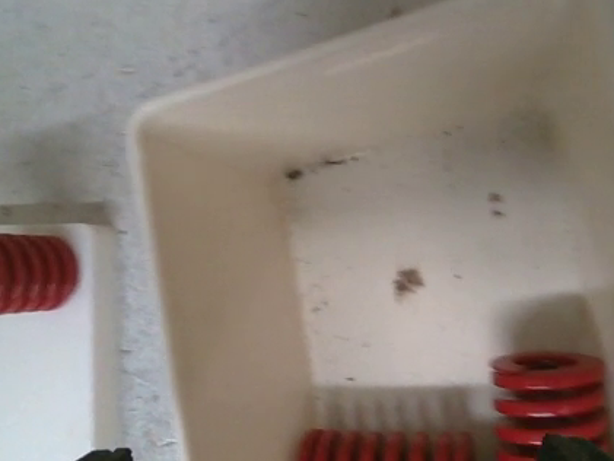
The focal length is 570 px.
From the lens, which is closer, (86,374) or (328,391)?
(328,391)

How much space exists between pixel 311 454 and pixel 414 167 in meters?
0.098

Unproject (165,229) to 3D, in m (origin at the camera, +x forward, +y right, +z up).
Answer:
(0.142, -0.035, 0.000)

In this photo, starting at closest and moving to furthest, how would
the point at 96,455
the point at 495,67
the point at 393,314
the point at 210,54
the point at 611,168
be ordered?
the point at 96,455 < the point at 495,67 < the point at 611,168 < the point at 393,314 < the point at 210,54

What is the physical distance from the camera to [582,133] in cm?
16.9

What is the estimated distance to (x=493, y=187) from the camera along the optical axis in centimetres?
17.7

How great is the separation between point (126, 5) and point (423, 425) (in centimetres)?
19.7

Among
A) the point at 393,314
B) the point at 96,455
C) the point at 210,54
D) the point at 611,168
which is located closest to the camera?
the point at 96,455

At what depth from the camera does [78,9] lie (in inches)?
9.58

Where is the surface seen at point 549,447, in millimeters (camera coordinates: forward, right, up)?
(83, 37, -33)

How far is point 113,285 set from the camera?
0.229 m

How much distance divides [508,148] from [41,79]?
0.639 feet

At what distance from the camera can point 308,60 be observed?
0.125 m

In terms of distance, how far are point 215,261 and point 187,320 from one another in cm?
2.0

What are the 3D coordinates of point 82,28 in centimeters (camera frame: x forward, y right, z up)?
(24.2, -9.3, 8.3)

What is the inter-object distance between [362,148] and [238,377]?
8.5cm

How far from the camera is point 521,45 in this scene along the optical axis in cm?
13.2

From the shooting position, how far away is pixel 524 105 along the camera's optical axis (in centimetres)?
17.6

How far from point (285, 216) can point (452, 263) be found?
0.059 m

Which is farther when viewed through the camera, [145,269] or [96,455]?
[145,269]

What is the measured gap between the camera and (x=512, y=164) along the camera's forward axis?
0.577 feet

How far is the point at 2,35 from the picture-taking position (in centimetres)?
25.9
